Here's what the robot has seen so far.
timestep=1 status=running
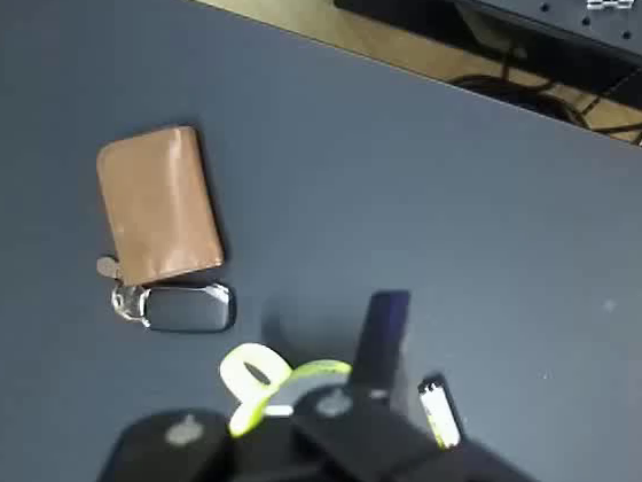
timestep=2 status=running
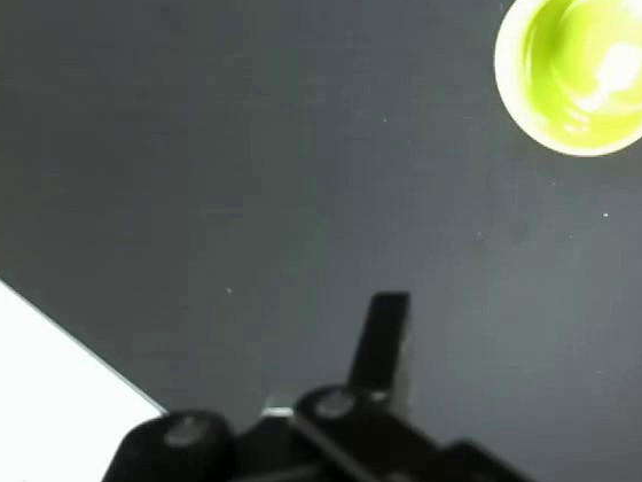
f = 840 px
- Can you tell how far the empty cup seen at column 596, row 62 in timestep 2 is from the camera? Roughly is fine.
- About 46 cm.
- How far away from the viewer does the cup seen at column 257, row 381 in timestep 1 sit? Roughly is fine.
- Somewhere near 65 cm.
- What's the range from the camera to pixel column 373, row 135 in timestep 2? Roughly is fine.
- Estimated at 55 cm.
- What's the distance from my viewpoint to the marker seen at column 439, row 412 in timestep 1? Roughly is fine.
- I'd say 63 cm.
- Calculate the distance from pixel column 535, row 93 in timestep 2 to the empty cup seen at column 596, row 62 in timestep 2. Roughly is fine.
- 6 cm or so.
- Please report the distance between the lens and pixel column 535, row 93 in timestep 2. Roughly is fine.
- Roughly 42 cm.
